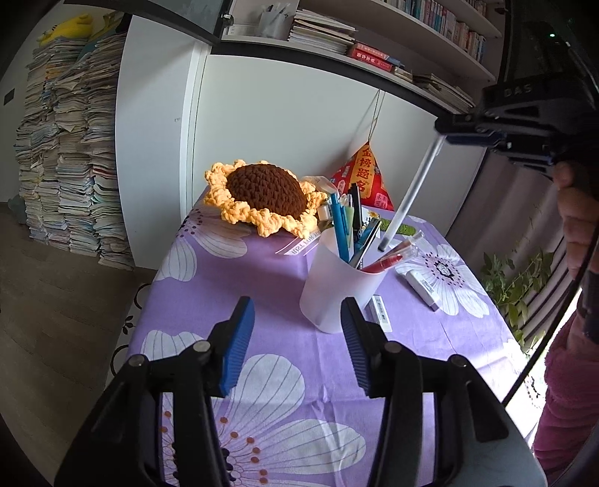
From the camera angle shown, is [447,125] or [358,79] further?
[358,79]

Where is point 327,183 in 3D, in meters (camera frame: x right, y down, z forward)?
(0.047, -0.108, 0.393)

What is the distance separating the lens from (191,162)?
2.003 ft

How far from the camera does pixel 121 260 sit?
2.561 feet

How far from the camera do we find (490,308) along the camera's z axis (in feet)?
1.08

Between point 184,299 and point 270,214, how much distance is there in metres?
0.16

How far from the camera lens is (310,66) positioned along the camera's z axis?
0.49 meters

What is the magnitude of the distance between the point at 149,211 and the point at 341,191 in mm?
597

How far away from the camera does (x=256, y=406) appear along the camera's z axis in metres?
0.15

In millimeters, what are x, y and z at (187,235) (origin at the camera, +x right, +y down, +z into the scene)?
(-164, -14, 305)

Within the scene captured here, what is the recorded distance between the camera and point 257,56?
461mm

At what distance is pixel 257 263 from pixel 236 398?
17.7 centimetres

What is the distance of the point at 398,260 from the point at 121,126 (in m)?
0.73

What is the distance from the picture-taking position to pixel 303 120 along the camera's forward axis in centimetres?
58.5

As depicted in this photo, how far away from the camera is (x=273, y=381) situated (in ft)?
0.58

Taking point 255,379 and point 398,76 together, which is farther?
point 398,76

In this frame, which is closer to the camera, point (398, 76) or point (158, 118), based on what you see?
point (158, 118)
